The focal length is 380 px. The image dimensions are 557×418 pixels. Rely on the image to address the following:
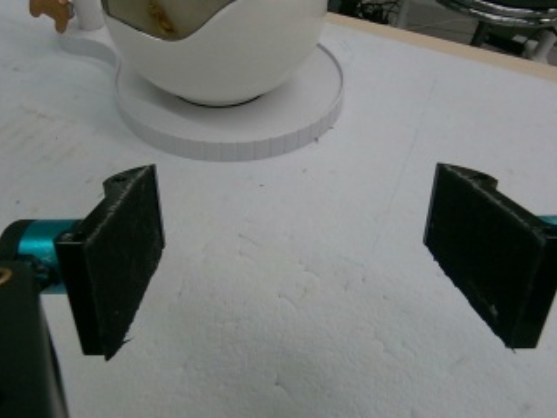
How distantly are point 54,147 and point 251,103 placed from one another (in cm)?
12.8

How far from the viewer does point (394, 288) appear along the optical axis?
0.593 feet

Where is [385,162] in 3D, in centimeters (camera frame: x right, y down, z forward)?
(6.7, -2.9, 24.0)

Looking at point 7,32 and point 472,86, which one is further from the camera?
point 7,32

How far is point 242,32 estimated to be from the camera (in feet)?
0.604

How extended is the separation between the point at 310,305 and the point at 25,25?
36.9cm

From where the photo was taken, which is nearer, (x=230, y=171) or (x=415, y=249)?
(x=415, y=249)

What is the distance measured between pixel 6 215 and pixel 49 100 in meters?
0.109

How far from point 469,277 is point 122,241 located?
0.082m

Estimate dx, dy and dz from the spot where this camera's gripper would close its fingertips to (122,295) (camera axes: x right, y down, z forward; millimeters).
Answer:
(-39, 13, -29)

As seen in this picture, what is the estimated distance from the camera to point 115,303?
0.080 meters

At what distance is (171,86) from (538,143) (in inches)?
9.65

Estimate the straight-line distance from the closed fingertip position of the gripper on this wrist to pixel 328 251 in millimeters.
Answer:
84

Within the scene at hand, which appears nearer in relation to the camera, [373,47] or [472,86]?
[472,86]

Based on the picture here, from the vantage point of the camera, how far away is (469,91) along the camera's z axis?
0.988ft

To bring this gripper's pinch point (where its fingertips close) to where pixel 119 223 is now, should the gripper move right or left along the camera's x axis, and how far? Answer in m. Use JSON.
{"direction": "left", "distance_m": 0.040}

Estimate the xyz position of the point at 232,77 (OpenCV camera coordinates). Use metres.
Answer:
(-0.025, -0.072, 0.206)

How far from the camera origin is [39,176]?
214 mm

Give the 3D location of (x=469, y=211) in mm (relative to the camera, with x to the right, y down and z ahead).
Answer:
(45, 1, 92)

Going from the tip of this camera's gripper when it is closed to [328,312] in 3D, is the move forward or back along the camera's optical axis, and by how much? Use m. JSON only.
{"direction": "forward", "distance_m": 0.058}

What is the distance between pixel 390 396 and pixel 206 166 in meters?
0.154

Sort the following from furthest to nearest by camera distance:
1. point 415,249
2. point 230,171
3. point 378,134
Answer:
point 378,134 > point 230,171 > point 415,249

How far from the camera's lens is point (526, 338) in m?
0.080

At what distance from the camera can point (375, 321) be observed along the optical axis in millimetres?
169

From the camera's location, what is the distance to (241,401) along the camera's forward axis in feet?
0.472

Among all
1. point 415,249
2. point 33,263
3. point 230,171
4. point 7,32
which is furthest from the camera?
point 7,32

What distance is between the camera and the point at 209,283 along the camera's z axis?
17.6 centimetres
